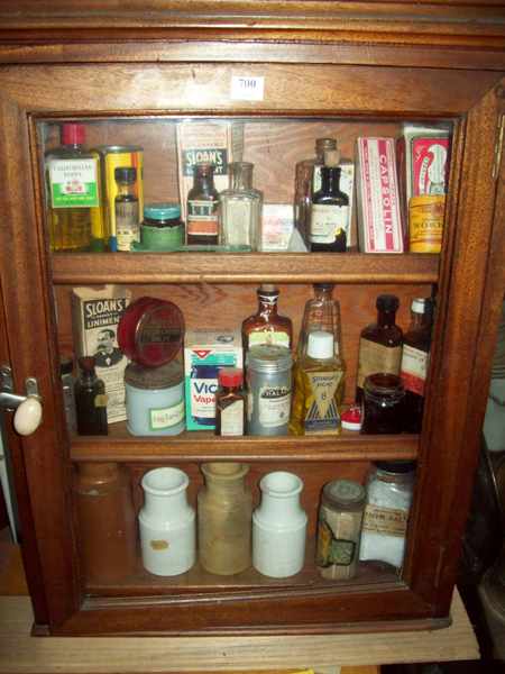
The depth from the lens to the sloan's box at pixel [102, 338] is 44.8 inches.
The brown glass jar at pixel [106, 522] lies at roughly 44.9 inches from the camera.
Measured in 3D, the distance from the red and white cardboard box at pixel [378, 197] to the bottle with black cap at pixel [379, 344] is 7.2 inches.
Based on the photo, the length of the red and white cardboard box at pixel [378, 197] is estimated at 5.1 inches.
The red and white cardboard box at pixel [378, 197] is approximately 1.9 inches in width.
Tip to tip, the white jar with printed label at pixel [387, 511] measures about 5.0 inches.
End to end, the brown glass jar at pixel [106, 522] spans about 5.8 inches.
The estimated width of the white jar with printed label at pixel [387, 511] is 2.1 inches.
